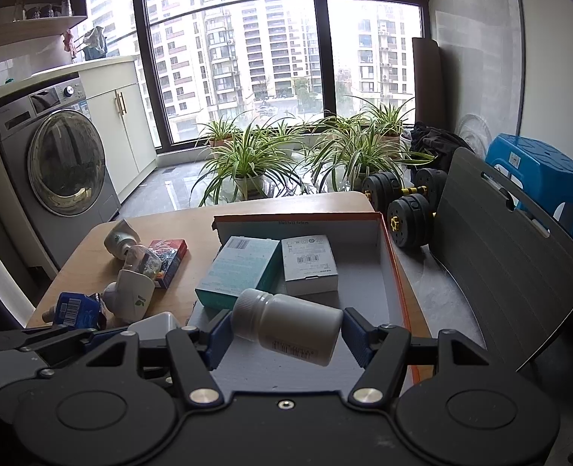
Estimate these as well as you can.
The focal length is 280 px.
depth to the surface at 503,259 (m): 0.53
the surface at 326,72 camera range (m): 1.62
real distance the surface at 413,46 to the surface at 151,144 (m): 1.88
